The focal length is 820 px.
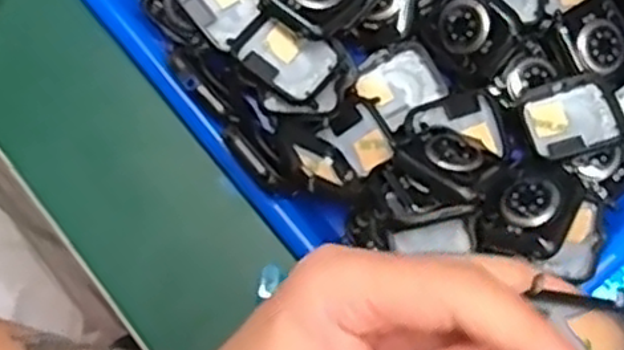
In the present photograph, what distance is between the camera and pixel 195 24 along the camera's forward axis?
0.38 metres

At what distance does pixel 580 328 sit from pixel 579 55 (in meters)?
0.17

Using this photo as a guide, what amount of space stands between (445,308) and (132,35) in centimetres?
23.8

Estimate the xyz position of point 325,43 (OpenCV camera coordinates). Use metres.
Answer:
(0.006, -0.059, 0.366)

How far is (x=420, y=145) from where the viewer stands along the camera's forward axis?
35.0cm

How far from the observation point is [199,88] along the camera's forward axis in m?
0.36

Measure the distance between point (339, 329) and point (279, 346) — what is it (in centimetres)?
1.9

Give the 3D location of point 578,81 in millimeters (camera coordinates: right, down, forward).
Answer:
(120, -42, 358)

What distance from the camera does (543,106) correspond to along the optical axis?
0.36 m

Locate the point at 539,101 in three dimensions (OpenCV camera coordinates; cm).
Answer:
(10.3, -3.3, 36.2)

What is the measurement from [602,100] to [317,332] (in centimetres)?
19.3

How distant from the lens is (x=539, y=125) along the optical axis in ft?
1.18

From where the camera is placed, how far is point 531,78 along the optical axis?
0.36 meters

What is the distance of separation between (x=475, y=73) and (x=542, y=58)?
0.03 m

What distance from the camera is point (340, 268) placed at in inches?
9.06

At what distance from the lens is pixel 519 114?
0.36m

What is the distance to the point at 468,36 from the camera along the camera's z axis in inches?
14.16
